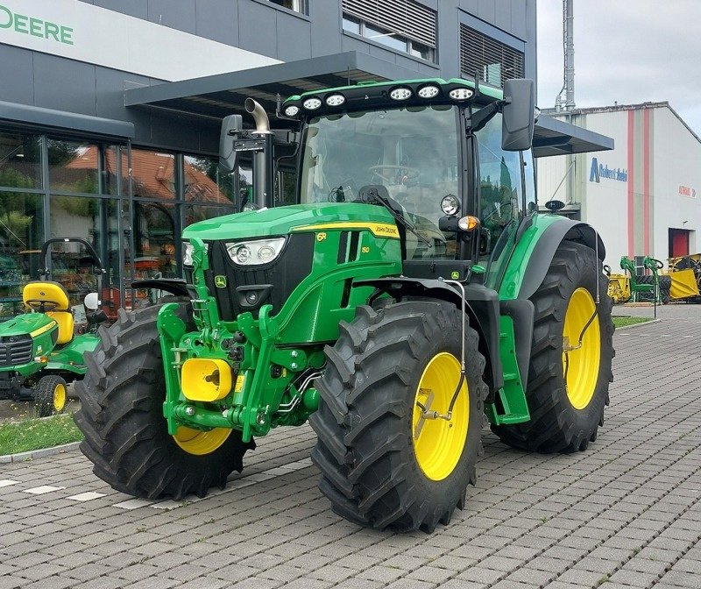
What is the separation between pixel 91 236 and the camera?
1387cm

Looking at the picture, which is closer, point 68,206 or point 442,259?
point 442,259

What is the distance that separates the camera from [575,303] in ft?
24.8

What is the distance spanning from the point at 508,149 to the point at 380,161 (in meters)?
0.93

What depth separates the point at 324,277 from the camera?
5.50 m

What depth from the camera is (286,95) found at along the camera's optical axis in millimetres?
14117

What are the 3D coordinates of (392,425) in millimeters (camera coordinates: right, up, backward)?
(219, -688, -4879)

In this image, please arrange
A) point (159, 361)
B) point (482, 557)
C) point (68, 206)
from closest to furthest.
point (482, 557)
point (159, 361)
point (68, 206)

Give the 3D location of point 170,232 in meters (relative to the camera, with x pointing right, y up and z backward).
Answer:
(-2.98, 1.02, -15.35)

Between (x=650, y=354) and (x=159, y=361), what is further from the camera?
(x=650, y=354)

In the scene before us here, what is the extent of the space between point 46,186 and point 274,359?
28.8 feet

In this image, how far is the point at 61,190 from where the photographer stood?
13312mm

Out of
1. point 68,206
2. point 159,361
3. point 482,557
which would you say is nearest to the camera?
point 482,557

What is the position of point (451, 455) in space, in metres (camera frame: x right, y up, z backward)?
(0.60, -0.96, -5.54)

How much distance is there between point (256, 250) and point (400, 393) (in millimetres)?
1217

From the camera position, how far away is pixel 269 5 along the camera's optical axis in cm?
1623

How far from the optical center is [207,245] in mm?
5480

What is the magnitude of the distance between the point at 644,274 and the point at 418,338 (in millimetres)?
26203

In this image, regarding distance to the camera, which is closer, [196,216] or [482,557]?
[482,557]

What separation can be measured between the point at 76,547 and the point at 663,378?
8.55 m

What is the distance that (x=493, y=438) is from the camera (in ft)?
25.4

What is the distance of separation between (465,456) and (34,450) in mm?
3759

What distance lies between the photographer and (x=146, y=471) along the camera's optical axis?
224 inches
